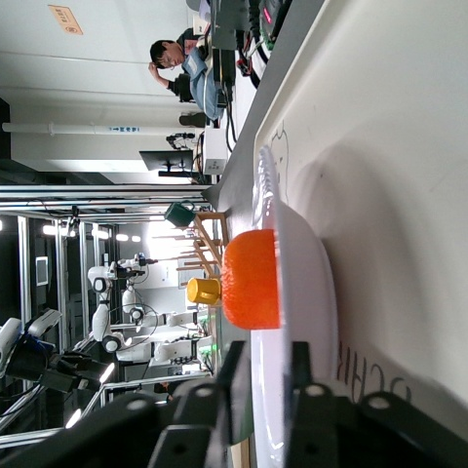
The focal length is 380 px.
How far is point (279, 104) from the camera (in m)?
0.33
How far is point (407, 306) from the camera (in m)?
0.14
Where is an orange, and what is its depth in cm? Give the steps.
Pixel: (252, 280)
Endpoints: (247, 231), (252, 328)
Apparent span = √((252 - 247)² + (328 - 231)²) = 97 px
True span ≈ 6.0 cm
Distance from the camera = focal length × true span / apparent span = 380 × 6.0 / 97 = 23.5 cm
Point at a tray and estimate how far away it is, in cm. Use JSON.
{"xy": [409, 146], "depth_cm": 13.8}
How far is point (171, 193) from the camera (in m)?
1.44
